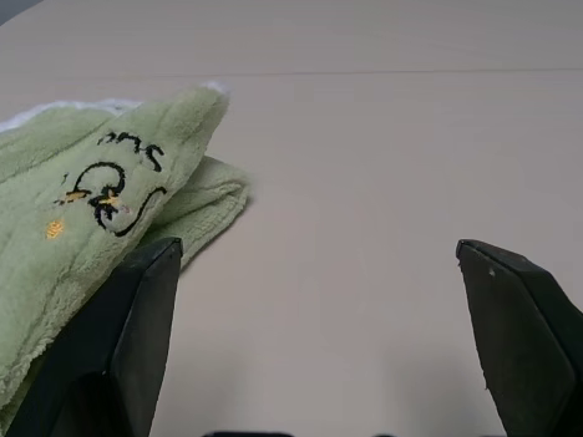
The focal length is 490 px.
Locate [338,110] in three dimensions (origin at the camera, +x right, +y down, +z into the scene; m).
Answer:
(0.033, -0.077, 0.350)

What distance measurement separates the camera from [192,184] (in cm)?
22.2

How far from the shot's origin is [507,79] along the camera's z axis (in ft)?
1.292

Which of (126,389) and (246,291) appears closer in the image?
(126,389)

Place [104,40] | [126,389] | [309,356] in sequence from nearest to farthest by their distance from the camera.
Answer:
[126,389], [309,356], [104,40]

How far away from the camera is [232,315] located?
19.6 centimetres

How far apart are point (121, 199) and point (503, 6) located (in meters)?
0.565

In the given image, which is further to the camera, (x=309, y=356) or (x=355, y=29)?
(x=355, y=29)

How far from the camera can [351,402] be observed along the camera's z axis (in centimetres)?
16.4

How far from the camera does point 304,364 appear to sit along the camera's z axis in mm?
177

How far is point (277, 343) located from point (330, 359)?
0.069 ft

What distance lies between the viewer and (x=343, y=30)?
0.507 meters

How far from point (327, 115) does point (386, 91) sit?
6.4cm

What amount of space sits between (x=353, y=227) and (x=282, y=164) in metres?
0.069

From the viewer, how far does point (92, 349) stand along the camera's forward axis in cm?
8.0

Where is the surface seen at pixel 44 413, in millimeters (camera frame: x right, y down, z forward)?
(-36, 28, 70)

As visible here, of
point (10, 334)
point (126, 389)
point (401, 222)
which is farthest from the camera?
point (401, 222)

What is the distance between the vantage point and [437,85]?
0.386 m

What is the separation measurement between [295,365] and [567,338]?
109 mm

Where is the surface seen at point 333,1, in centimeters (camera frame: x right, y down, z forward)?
(5.3, -27.2, 61.1)

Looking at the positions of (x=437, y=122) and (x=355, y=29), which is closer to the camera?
(x=437, y=122)

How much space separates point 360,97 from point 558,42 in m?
0.237

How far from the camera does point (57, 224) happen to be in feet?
0.530
